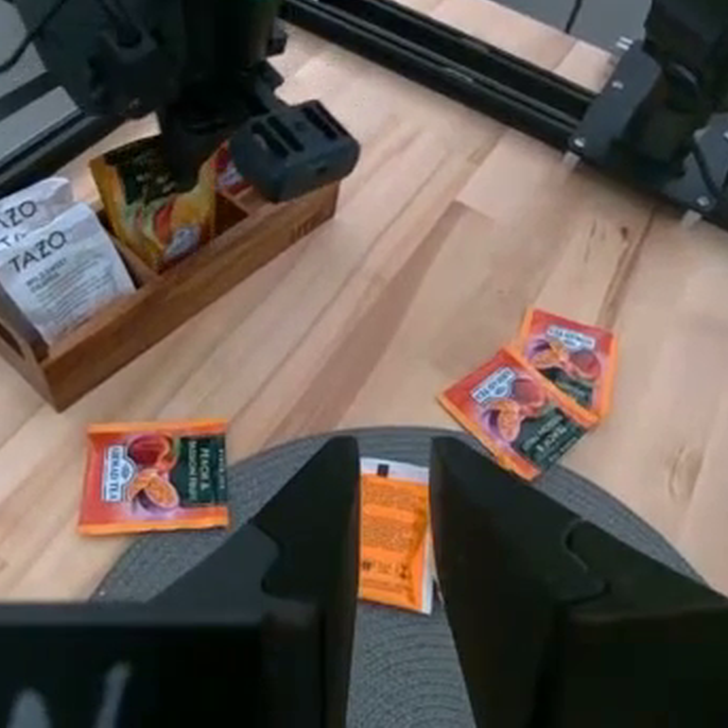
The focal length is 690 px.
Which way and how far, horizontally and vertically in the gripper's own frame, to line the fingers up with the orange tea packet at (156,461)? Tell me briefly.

Shift 10.9 centimeters left and 13.0 centimeters down.

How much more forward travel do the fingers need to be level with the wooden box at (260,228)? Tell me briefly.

About 34.2 centimeters, forward only.

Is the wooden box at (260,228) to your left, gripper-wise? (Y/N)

Y

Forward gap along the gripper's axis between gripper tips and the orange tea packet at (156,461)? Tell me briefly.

Close to 23.7 centimeters.

